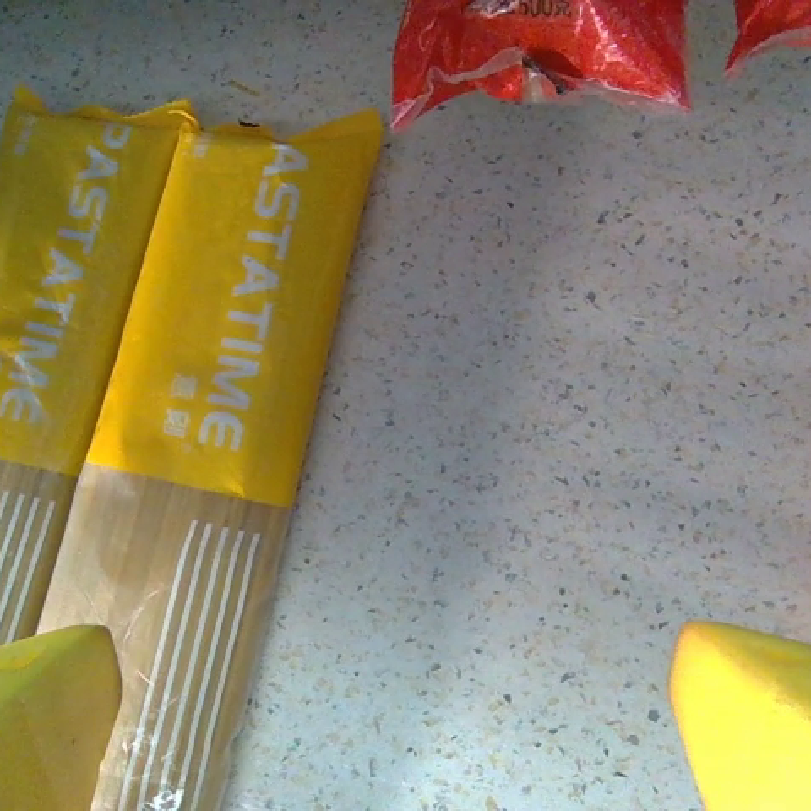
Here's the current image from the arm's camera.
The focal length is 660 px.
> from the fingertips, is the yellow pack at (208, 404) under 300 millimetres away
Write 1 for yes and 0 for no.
1
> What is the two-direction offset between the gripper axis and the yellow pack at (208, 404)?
63 millimetres to the left, 28 millimetres down.
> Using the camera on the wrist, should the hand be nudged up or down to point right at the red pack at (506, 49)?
Up.
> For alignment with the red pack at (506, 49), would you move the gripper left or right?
Right.
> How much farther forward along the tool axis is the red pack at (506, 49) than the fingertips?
135 millimetres.
